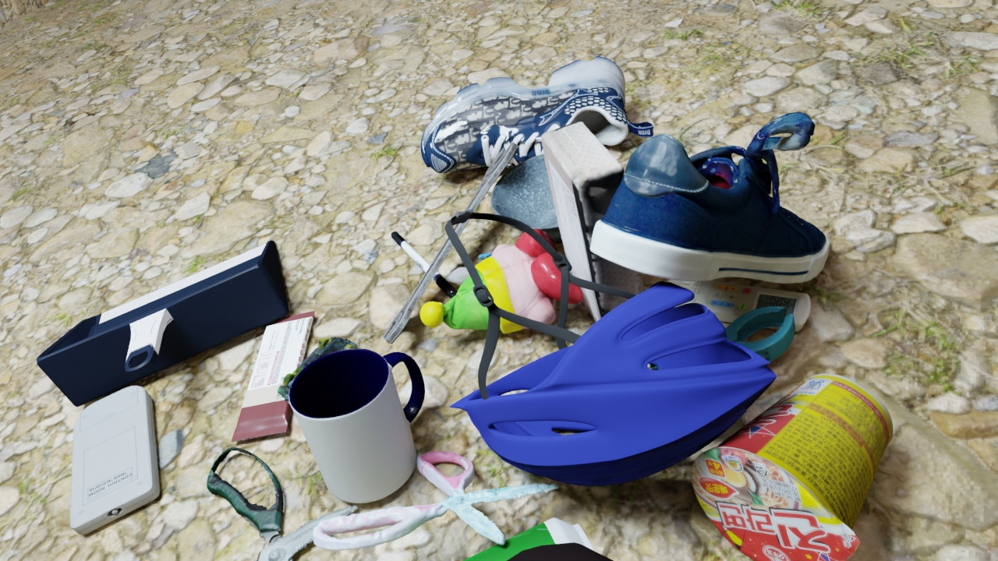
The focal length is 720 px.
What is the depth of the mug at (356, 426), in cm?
58.2
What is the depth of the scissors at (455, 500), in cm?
50.5
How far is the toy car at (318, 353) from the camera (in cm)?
68.4
